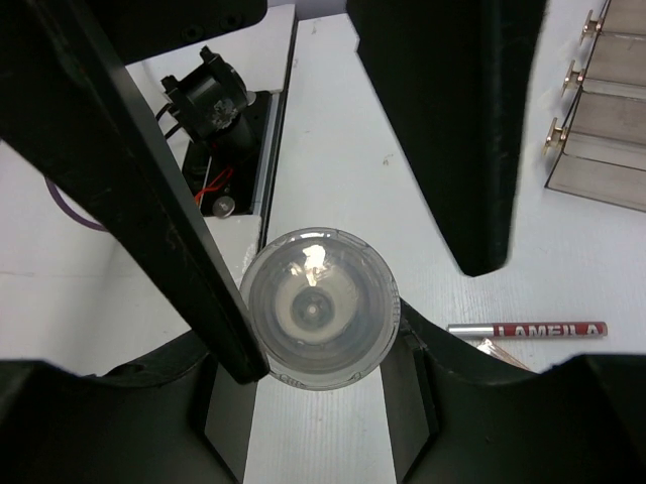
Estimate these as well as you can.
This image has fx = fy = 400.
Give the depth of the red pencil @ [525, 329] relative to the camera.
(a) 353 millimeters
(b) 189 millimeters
a
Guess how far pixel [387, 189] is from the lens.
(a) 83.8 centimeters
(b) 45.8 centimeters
b
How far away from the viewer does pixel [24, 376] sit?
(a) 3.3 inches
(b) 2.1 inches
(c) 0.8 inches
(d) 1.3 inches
d
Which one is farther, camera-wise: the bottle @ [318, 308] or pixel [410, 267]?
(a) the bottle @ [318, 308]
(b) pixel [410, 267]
b
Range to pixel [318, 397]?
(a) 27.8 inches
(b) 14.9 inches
b
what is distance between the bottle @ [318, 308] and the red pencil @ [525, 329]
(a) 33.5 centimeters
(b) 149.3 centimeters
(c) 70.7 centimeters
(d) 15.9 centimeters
a
